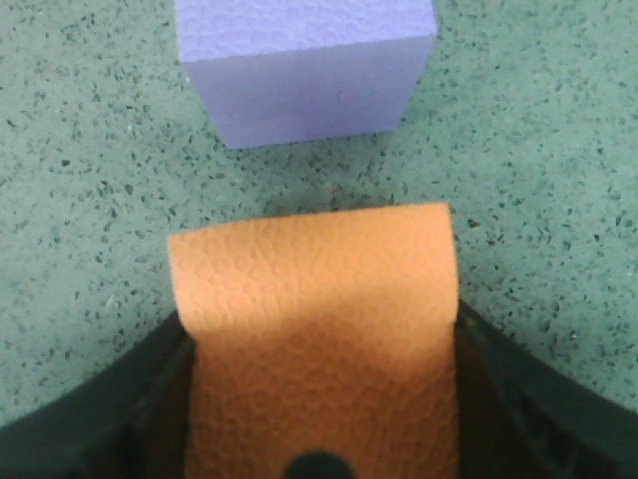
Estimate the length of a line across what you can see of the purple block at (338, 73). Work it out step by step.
Real size ≈ 5.9 cm
Edge pixels: (188, 73), (420, 73)
Apparent size = 420 - 188 = 232 px
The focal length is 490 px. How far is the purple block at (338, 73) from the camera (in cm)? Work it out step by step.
Distance = focal length * real size / apparent size = 490 * 5.9 / 232 = 12.5 cm
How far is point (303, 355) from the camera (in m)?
0.10
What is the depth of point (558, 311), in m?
0.16
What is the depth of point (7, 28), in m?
0.18
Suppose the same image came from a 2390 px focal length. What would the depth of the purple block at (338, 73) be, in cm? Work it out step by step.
Distance = focal length * real size / apparent size = 2390 * 5.9 / 232 = 60.8 cm
